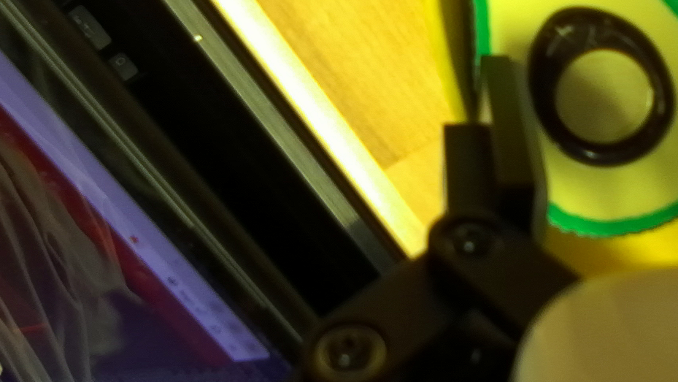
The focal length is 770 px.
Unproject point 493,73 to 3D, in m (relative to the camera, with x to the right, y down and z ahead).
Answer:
(0.027, -0.020, 0.130)

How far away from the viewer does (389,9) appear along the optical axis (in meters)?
0.16

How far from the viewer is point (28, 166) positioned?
17.9cm

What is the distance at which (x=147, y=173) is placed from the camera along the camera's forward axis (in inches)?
6.29

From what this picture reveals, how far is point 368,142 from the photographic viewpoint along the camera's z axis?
17.7cm

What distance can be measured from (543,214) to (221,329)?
0.10 meters

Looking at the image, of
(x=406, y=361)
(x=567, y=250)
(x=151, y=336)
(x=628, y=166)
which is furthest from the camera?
(x=151, y=336)

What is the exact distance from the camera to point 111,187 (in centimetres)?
16.8

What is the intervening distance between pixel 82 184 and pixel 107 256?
0.075ft

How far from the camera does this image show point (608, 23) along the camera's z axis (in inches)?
5.37

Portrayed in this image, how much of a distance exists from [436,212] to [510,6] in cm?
5.9

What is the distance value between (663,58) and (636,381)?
0.09 metres

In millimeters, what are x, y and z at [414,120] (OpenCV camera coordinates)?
(17, -16, 173)

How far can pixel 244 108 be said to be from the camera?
0.17m

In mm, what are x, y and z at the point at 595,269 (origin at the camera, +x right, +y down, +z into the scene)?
(58, 18, 173)

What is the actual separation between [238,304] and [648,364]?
0.388 feet

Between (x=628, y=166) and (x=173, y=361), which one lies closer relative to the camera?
(x=628, y=166)

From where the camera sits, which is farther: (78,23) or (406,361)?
(78,23)

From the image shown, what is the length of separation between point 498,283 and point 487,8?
0.215ft

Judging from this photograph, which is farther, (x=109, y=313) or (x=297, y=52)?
(x=109, y=313)

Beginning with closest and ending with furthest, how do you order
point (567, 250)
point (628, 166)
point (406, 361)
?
point (406, 361) < point (628, 166) < point (567, 250)

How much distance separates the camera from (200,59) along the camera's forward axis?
0.558 feet

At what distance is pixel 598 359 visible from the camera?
6.9 cm
